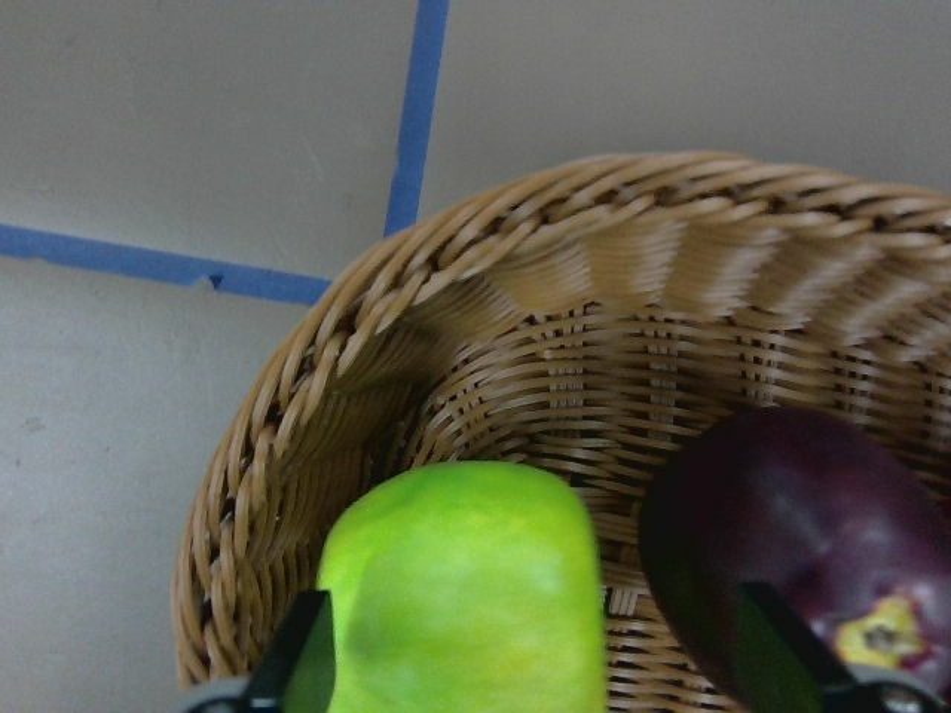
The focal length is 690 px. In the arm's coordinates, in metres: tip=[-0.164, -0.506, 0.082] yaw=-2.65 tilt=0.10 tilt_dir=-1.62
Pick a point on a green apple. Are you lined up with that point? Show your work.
Green apple: pixel (461, 572)
Going straight down, the gripper lands at: (529, 604)
Gap right in the image ≈ -0.016 m
Gap up in the image ≈ 0.008 m
Image right, in the arm's axes = (cos(yaw), sin(yaw)) = (cos(-2.65), sin(-2.65)) = (-0.882, -0.472)
Image up, in the arm's axes = (-sin(yaw), cos(yaw)) = (0.472, -0.882)
Move = gap right × image right + gap up × image up = -0.016 × (-0.882, -0.472) + 0.008 × (0.472, -0.882) = (0.018, 0.000) m
Goal = tip + move = (-0.164, -0.506) + (0.018, 0.000) = (-0.146, -0.506) m
Distance to move = √(0.018² + 0.000²) = 0.018 m
Lined up (within 0.02 m)? 0.018 < 0.02, so yes
